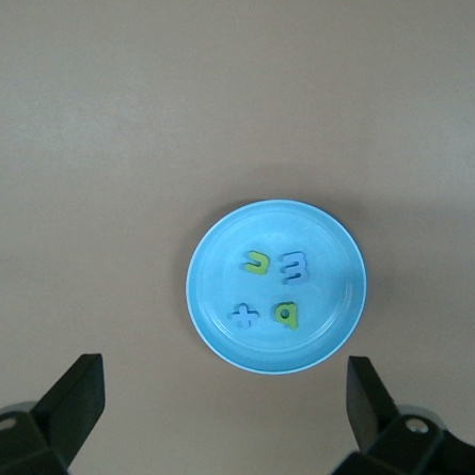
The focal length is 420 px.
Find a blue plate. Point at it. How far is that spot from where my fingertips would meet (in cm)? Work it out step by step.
Where the fingertips would meet: pixel (225, 379), depth ≈ 16.4 cm
Blue plate: pixel (276, 280), depth ≈ 47.8 cm
Forward = object depth - fingertip depth = 47.8 - 16.4 = 31.4 cm
Right of the fingertips ≈ 4.0 cm
Down from the fingertips ≈ 0.3 cm
Straight-line distance = √(forward² + right² + down²) = √(31.4² + 4.0² + 0.3²) = 31.7 cm
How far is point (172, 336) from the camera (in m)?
0.486
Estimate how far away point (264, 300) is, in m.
0.481
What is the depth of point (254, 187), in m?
0.467
